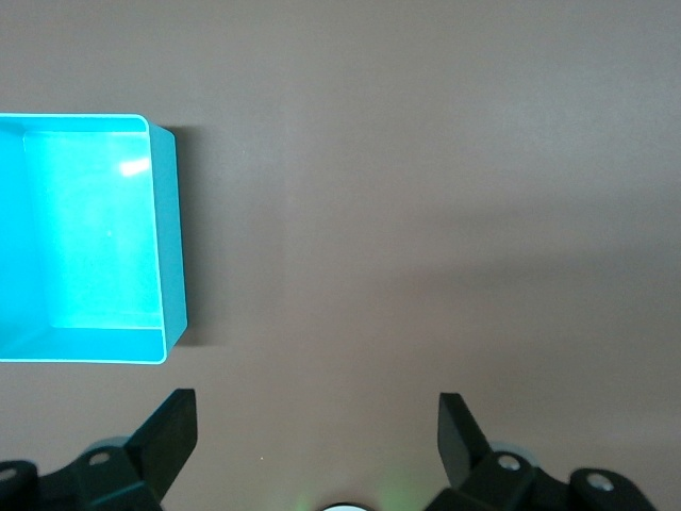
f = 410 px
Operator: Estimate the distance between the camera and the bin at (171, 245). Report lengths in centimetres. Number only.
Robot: 57.6
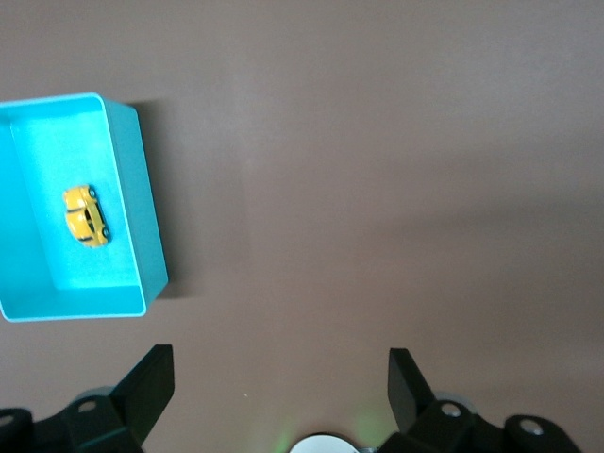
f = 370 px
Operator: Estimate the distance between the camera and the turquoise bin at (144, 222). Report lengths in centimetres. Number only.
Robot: 56.0
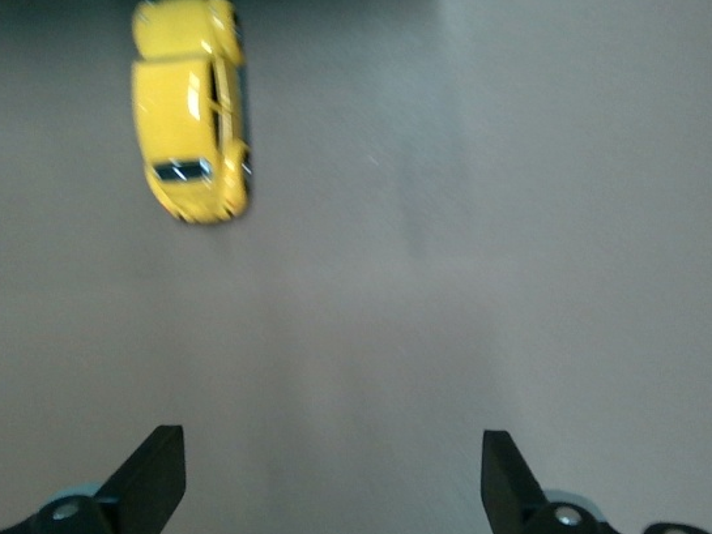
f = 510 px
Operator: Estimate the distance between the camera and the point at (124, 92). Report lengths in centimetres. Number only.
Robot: 26.0
